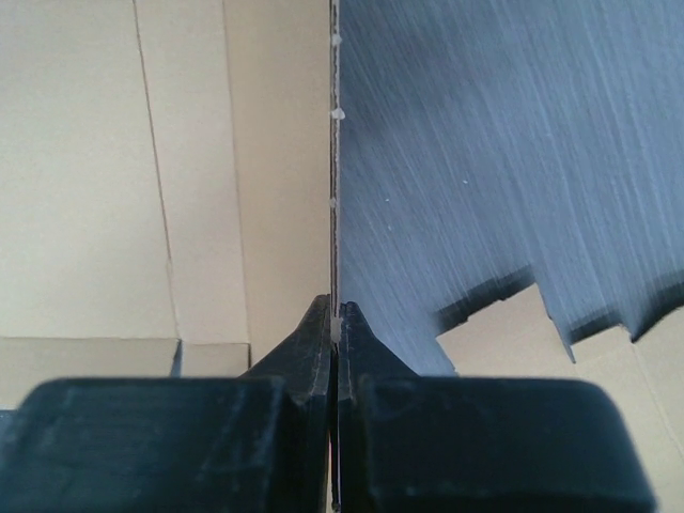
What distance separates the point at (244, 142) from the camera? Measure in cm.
Roughly 28.5 centimetres.
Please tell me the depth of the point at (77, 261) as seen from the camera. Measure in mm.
It's about 314 millimetres away.
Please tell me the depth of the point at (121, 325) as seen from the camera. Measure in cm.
33.5 centimetres, roughly.
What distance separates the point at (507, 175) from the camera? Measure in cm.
The camera is 30.2 centimetres from the point at (507, 175).
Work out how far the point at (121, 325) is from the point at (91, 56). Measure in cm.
The distance is about 19.8 centimetres.
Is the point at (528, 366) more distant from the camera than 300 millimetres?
Yes
